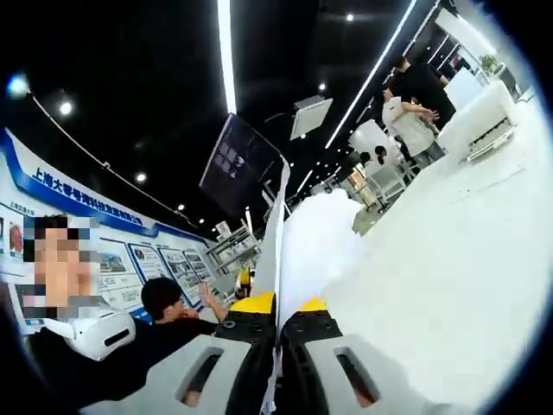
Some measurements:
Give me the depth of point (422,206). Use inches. 19.2 in
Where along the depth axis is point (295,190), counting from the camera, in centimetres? 549.6 cm
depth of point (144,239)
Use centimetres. 206.8 cm
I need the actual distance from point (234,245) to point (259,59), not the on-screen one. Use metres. 4.587 m
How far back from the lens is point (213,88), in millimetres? 1883 mm
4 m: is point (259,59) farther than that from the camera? no
